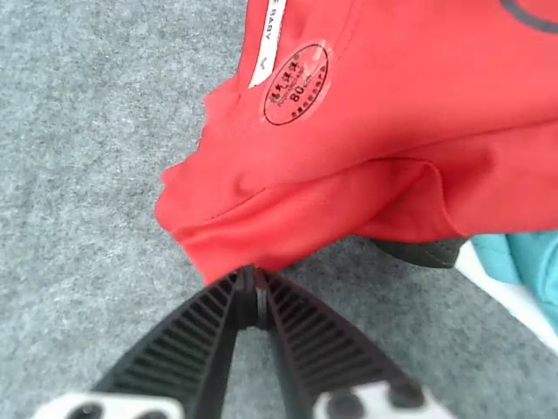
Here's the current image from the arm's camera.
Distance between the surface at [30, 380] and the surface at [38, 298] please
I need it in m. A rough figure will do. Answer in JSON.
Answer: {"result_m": 0.03}
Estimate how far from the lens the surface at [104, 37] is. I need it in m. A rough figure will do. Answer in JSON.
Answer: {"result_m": 0.18}
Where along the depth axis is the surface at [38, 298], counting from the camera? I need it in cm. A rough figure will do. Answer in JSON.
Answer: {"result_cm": 15}
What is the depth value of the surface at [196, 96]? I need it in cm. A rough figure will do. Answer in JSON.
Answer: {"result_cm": 18}
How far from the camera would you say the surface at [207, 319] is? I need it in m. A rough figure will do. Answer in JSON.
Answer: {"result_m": 0.10}
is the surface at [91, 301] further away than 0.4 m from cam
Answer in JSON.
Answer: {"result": false}
